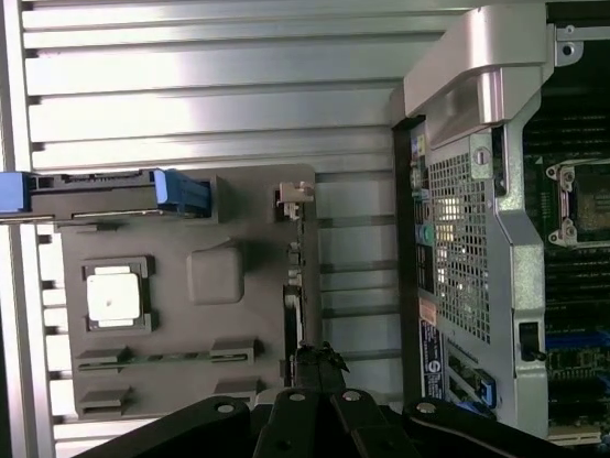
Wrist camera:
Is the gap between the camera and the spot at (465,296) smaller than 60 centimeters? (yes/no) yes
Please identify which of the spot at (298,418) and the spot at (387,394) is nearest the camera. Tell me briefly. The spot at (298,418) is closer to the camera.
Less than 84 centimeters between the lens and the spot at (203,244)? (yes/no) yes
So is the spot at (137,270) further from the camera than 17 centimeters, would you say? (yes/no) yes
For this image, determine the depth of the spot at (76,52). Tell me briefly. Close to 36.9 centimeters.
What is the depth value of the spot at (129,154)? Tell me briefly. Estimated at 37.2 centimeters.
